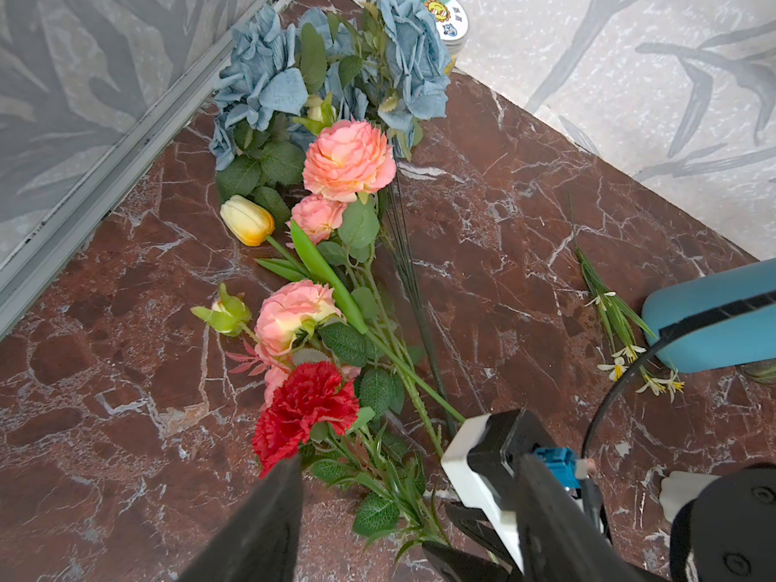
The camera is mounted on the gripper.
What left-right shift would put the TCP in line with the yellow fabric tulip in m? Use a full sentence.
To line the gripper up with the yellow fabric tulip, it needs to move 0.136 m left.
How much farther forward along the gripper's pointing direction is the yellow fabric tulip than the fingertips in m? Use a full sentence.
Looking down the gripper's axis, the fingertips are behind the yellow fabric tulip by 0.233 m.
